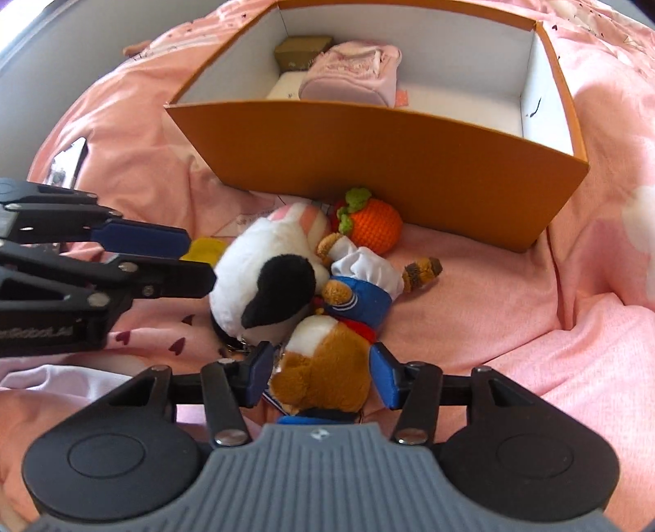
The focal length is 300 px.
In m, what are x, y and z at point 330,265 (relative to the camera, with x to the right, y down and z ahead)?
(0.005, -0.006, 0.195)

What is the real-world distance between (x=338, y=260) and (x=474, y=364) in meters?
0.112

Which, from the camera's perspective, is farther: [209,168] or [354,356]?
[209,168]

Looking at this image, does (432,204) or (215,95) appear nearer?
(432,204)

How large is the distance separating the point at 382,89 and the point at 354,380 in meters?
0.235

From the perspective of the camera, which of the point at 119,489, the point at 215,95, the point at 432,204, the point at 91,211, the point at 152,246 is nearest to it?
the point at 119,489

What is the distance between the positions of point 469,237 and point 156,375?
0.224 metres

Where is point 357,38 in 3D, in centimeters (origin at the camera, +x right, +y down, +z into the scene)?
(4.2, -27.6, 27.8)

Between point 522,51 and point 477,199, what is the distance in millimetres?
216

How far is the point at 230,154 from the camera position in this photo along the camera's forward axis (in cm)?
23.4

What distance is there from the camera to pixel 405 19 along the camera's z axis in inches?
9.11

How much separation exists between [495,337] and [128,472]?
0.677 feet

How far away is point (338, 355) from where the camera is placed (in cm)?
13.9

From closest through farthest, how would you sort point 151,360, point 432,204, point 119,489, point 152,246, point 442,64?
point 119,489
point 152,246
point 151,360
point 432,204
point 442,64

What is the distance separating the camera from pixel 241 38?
0.763 feet

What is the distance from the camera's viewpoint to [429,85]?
0.949ft

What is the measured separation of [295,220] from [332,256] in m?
0.038

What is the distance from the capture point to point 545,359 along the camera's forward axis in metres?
0.147

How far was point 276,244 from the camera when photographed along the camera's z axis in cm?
18.6

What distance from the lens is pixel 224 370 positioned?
9.2 cm

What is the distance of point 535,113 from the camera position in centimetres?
20.8

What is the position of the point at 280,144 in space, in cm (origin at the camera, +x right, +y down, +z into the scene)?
(-2.9, -9.2, 20.1)

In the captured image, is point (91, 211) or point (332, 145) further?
point (332, 145)
